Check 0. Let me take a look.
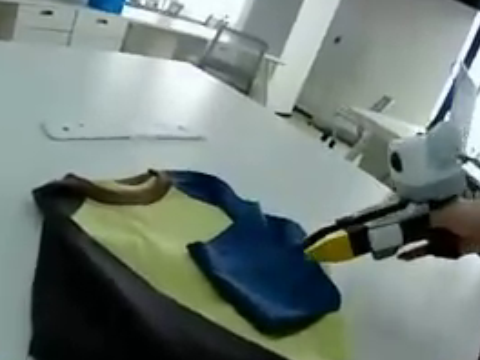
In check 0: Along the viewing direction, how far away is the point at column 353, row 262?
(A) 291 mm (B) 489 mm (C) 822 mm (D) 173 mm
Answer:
B
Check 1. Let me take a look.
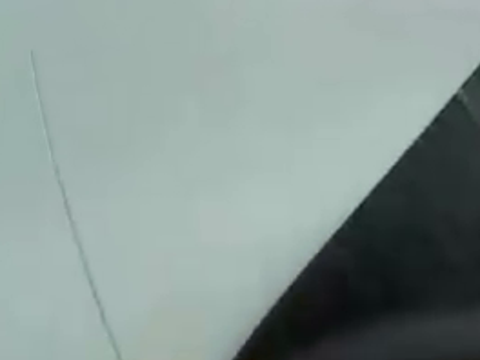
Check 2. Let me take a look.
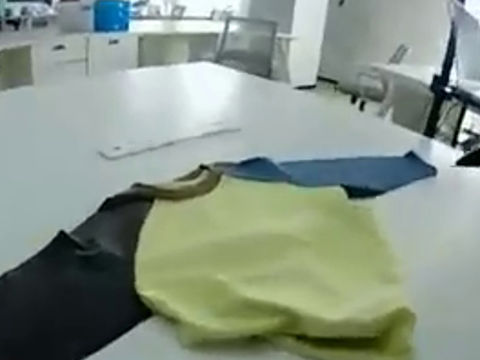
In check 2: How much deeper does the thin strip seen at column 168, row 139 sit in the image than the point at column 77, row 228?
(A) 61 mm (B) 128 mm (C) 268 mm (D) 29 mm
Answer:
C
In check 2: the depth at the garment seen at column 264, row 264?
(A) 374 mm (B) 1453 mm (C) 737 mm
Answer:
A
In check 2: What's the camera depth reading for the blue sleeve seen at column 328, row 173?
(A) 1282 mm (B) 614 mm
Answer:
B
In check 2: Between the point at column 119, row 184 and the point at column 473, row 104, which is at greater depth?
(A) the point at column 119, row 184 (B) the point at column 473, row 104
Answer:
B
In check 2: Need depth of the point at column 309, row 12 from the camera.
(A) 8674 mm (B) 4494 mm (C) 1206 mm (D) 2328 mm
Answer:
B
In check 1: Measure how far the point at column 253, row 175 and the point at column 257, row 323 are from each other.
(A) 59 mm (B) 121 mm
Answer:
A
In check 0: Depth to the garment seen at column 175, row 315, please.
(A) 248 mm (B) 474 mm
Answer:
A
